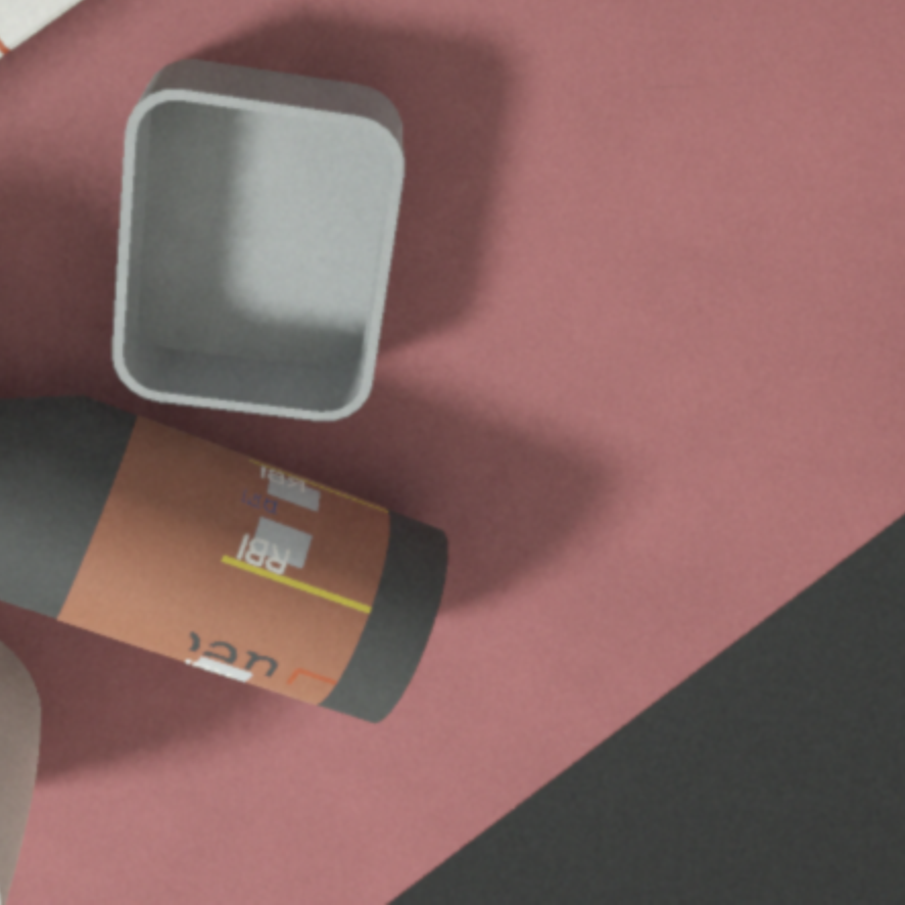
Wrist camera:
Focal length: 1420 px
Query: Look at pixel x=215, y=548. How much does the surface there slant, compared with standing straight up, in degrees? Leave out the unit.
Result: 52
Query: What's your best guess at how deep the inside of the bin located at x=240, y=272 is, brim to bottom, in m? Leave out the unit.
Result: 0.022
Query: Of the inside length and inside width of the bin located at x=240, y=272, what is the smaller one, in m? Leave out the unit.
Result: 0.051
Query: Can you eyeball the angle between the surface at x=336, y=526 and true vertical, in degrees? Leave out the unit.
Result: 17
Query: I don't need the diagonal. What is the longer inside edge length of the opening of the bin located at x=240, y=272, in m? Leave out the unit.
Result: 0.065
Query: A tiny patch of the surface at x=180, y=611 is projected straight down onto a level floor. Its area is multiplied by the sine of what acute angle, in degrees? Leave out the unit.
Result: 90
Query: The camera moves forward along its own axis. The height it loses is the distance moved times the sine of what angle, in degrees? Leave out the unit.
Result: 61
